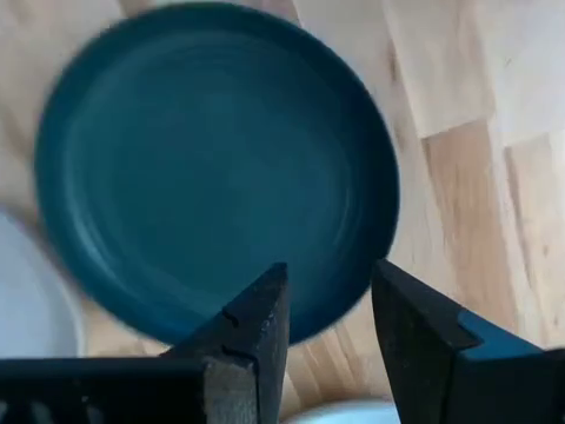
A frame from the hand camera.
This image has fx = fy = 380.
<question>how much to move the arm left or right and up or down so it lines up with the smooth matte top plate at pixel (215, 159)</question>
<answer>5.8 cm to the left / 0.6 cm up</answer>
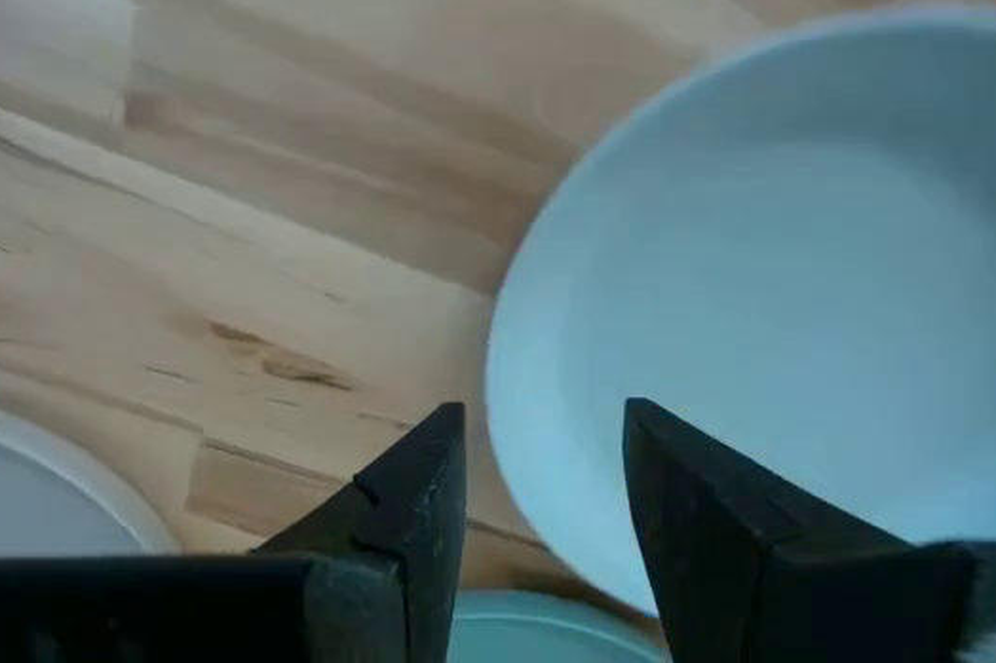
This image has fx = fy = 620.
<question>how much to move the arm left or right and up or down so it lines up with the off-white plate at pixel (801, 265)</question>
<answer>8.3 cm to the right / 0.7 cm up</answer>
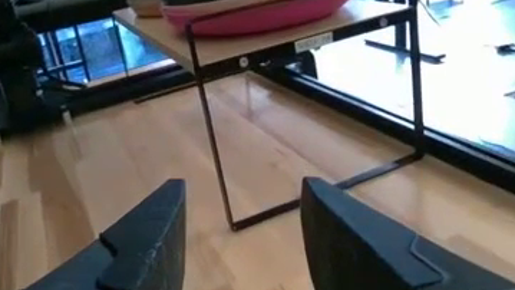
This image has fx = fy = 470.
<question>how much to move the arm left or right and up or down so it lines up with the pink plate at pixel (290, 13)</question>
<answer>5.9 cm to the right / 0.2 cm up</answer>
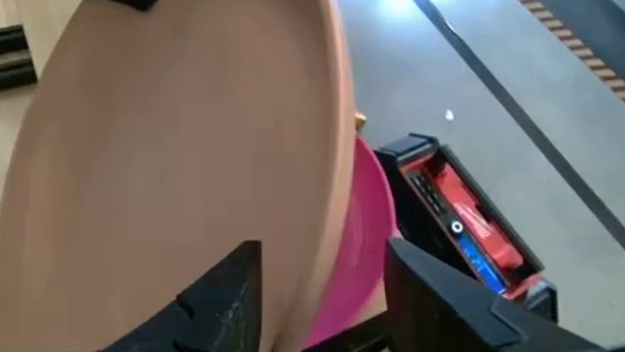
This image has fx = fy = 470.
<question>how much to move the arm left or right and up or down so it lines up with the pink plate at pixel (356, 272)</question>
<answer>3.4 cm to the right / 9.7 cm down</answer>
